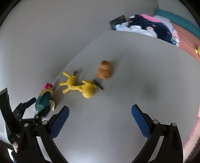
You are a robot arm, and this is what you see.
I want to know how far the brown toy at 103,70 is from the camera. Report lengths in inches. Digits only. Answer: 7
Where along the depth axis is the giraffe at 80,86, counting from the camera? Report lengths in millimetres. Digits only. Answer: 195
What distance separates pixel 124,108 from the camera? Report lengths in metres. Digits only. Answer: 0.15
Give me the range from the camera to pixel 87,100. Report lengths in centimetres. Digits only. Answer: 19
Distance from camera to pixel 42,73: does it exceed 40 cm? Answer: no
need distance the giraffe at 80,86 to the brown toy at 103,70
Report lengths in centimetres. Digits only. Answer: 7
